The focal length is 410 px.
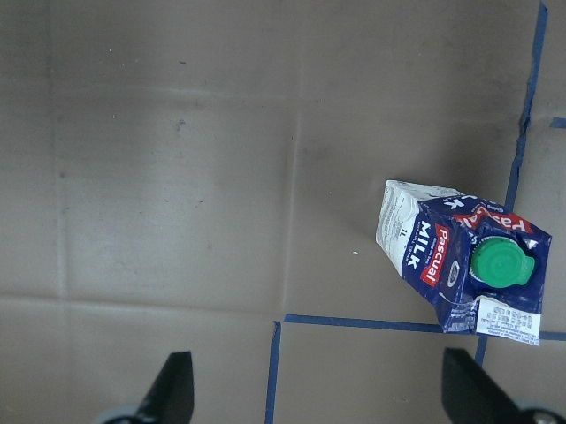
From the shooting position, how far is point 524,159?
0.42 meters

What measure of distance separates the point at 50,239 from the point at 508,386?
0.55 metres

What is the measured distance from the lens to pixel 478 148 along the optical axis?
0.42m

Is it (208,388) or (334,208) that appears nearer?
(334,208)

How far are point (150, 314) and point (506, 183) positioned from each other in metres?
0.41

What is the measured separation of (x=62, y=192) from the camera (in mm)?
436

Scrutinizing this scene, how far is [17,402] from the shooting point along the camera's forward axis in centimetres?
49.1

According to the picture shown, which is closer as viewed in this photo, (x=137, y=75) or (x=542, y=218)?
(x=137, y=75)

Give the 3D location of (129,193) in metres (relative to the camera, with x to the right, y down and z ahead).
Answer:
(-0.164, -0.021, 0.436)

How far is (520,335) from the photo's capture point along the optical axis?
10.10 inches

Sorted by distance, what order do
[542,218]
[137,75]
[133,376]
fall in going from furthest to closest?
[133,376]
[542,218]
[137,75]

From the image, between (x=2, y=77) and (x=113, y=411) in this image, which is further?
(x=113, y=411)

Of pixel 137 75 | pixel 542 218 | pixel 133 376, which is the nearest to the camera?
pixel 137 75

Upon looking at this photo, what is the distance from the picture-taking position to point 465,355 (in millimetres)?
136

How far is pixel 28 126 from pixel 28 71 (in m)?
0.05

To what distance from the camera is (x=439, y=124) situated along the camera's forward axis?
0.42 meters

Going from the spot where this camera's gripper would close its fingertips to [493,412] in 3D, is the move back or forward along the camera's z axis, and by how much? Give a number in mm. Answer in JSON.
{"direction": "back", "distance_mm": 51}

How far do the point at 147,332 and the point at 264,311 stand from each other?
0.14 metres

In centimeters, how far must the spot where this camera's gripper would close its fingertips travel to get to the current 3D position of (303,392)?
35.9

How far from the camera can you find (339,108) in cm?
41.6

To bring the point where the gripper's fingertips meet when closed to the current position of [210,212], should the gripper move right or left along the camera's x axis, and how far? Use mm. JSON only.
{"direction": "left", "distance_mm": 91}

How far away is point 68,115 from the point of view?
0.42 metres

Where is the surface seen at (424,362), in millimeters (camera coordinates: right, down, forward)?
(162, 173, 474)

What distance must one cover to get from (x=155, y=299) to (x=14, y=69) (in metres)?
0.28

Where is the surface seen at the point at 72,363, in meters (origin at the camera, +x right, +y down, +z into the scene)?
(-0.247, 0.176, 0.479)

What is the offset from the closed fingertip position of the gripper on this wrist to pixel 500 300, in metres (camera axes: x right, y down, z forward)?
(0.127, -0.002, 0.103)

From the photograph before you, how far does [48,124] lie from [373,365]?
0.44m
